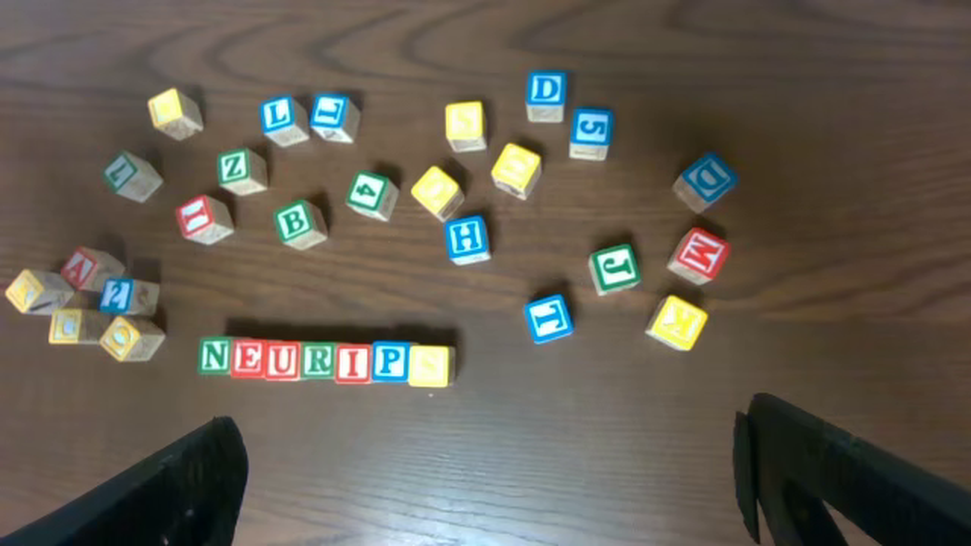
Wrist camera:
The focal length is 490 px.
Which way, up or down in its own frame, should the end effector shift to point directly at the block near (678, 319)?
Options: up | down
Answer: down
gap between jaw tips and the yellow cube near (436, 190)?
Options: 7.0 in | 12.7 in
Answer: 12.7 in
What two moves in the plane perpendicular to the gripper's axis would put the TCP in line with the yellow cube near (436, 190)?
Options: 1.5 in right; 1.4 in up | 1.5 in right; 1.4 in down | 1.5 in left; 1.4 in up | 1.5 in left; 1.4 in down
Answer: 1.5 in left; 1.4 in down
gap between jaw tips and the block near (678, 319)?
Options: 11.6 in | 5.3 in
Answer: 11.6 in
